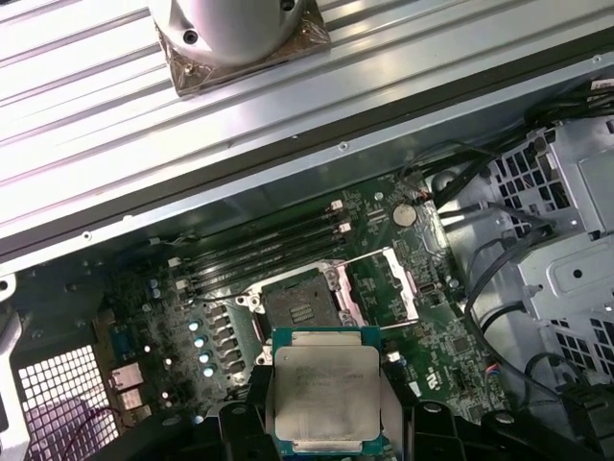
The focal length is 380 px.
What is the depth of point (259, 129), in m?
0.368
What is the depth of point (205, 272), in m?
0.335
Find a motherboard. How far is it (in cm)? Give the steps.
Pixel: (359, 254)
Endpoints: (112, 385), (464, 289)
Span in pixels = sqrt((464 - 112)^2 + (385 - 289)^2) = 365 px
Actual span: about 30.4 cm
Depth = focal length * actual span / span in pixels = 380 * 30.4 / 365 = 31.6 cm
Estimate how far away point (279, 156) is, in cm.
19.3
